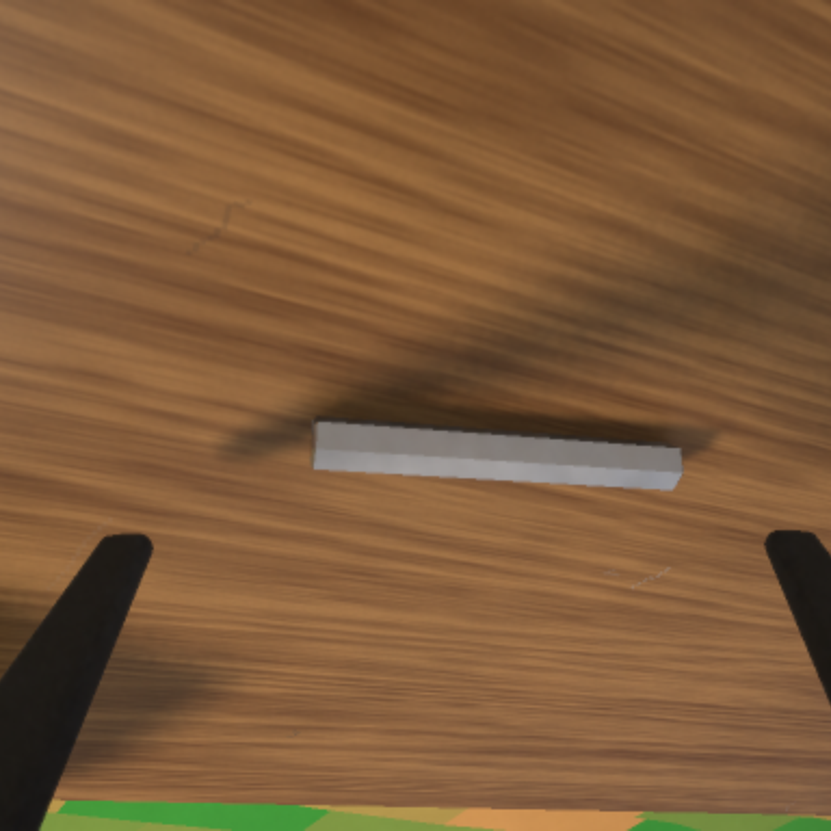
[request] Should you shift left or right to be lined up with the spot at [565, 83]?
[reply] Right.
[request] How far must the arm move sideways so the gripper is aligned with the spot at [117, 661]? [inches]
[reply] 2.6in to the left.
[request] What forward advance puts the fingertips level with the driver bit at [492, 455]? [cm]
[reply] Around 1.3cm.
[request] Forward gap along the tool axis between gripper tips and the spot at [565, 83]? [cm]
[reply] Around 1.7cm.
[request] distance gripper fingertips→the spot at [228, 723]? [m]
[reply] Around 0.097m.
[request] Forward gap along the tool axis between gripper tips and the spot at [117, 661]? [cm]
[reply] Around 1.3cm.
